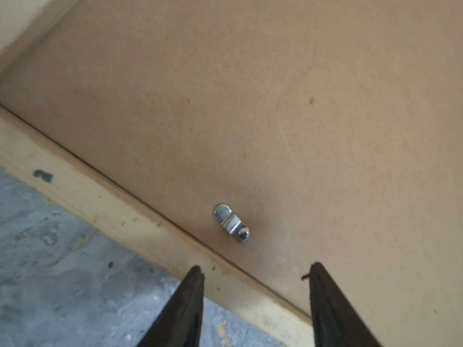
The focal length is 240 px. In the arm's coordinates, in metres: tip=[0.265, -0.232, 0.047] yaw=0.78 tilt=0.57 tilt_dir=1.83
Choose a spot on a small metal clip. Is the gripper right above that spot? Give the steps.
Small metal clip: pixel (228, 220)
Going straight down, the gripper lands at: (233, 244)
Error right in the image ≈ -0.003 m
Error up in the image ≈ 0.013 m
Image right, in the arm's axes = (cos(yaw), sin(yaw)) = (cos(0.78), sin(0.78)) = (0.711, 0.703)
Image up, in the arm's axes = (-sin(yaw), cos(yaw)) = (-0.703, 0.711)
Move = error right × image right + error up × image up = -0.003 × (0.711, 0.703) + 0.013 × (-0.703, 0.711) = (-0.011, 0.007) m
Goal = tip + move = (0.265, -0.232) + (-0.011, 0.007) = (0.254, -0.225) m
Distance to move = √((-0.011)² + 0.007²) = 0.013 m
Lined up (within 0.02 m)? 0.013 < 0.02, so yes
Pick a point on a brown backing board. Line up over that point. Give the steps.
Brown backing board: pixel (420, 82)
Going straight down, the gripper lands at: (233, 244)
Error right in the image ≈ 0.130 m
Error up in the image ≈ 0.089 m
Image right, in the arm's axes = (cos(yaw), sin(yaw)) = (cos(0.78), sin(0.78)) = (0.711, 0.703)
Image up, in the arm's axes = (-sin(yaw), cos(yaw)) = (-0.703, 0.711)
Move = error right × image right + error up × image up = 0.130 × (0.711, 0.703) + 0.089 × (-0.703, 0.711) = (0.030, 0.155) m
Goal = tip + move = (0.265, -0.232) + (0.030, 0.155) = (0.295, -0.077) m
Distance to move = √(0.030² + 0.155²) = 0.158 m
Lined up before moving (within 0.02 m)? 0.158 ≥ 0.02, so no
